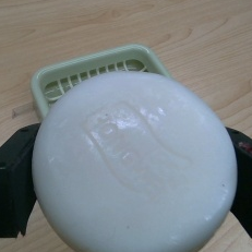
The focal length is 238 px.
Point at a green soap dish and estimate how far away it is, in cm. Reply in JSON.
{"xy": [100, 65], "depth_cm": 22.7}
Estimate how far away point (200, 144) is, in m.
0.07
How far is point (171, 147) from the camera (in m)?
0.07
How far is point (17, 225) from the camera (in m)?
0.07
